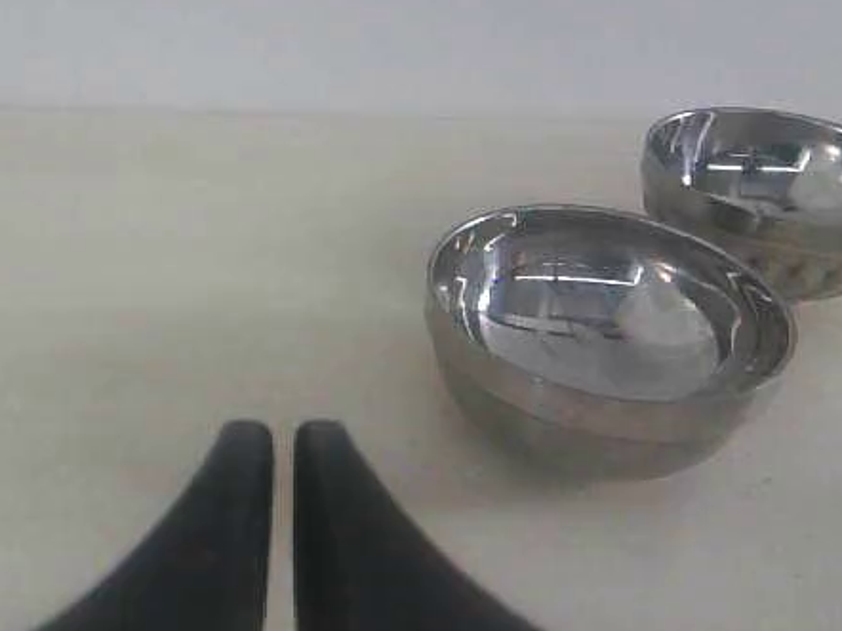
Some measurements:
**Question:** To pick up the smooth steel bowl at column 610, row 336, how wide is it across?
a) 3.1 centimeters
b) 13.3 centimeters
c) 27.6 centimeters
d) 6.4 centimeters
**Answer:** b

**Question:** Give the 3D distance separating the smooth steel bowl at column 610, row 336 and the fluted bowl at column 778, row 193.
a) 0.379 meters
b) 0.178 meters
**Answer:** b

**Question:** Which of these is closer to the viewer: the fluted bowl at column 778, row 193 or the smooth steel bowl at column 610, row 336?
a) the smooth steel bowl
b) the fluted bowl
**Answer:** a

